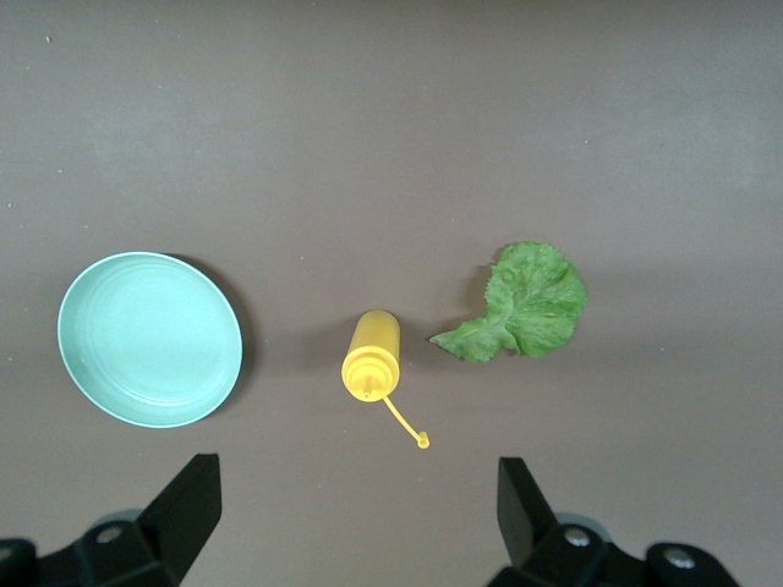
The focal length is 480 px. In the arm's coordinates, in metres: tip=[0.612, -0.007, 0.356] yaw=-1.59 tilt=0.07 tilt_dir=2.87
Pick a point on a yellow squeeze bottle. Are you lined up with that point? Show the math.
Yellow squeeze bottle: at (373, 355)
Where the gripper would land: (387, 289)
Error right in the image ≈ -0.008 m
Error up in the image ≈ -0.029 m
Image right, in the arm's axes = (cos(yaw), sin(yaw)) = (cos(-1.59), sin(-1.59)) = (-0.019, -1.000)
Image up, in the arm's axes = (-sin(yaw), cos(yaw)) = (1.000, -0.019)
Move = error right * image right + error up * image up = -0.008 * (-0.019, -1.000) + (-0.029) * (1.000, -0.019) = (-0.029, 0.009) m
Goal = tip + move = (0.612, -0.007) + (-0.029, 0.009) = (0.583, 0.002) m
Length of the move = sqrt((-0.029)^2 + 0.009^2) = 0.030 m
Lined up (within 0.02 m)? 0.030 >= 0.02, so no
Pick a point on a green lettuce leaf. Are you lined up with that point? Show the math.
Green lettuce leaf: at (526, 307)
Where the gripper would land: (387, 289)
Error right in the image ≈ 0.147 m
Error up in the image ≈ -0.018 m
Image right, in the arm's axes = (cos(yaw), sin(yaw)) = (cos(-1.59), sin(-1.59)) = (-0.019, -1.000)
Image up, in the arm's axes = (-sin(yaw), cos(yaw)) = (1.000, -0.019)
Move = error right * image right + error up * image up = 0.147 * (-0.019, -1.000) + (-0.018) * (1.000, -0.019) = (-0.021, -0.147) m
Goal = tip + move = (0.612, -0.007) + (-0.021, -0.147) = (0.591, -0.154) m
Length of the move = sqrt((-0.021)^2 + (-0.147)^2) = 0.148 m
Lined up (within 0.02 m)? 0.148 >= 0.02, so no
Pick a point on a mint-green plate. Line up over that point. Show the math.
Mint-green plate: at (151, 339)
Where the gripper would land: (387, 289)
Error right in the image ≈ -0.263 m
Error up in the image ≈ -0.054 m
Image right, in the arm's axes = (cos(yaw), sin(yaw)) = (cos(-1.59), sin(-1.59)) = (-0.019, -1.000)
Image up, in the arm's axes = (-sin(yaw), cos(yaw)) = (1.000, -0.019)
Move = error right * image right + error up * image up = -0.263 * (-0.019, -1.000) + (-0.054) * (1.000, -0.019) = (-0.049, 0.264) m
Goal = tip + move = (0.612, -0.007) + (-0.049, 0.264) = (0.563, 0.257) m
Length of the move = sqrt((-0.049)^2 + 0.264^2) = 0.269 m
Lined up to begin with (within 0.02 m)? 0.269 >= 0.02, so no
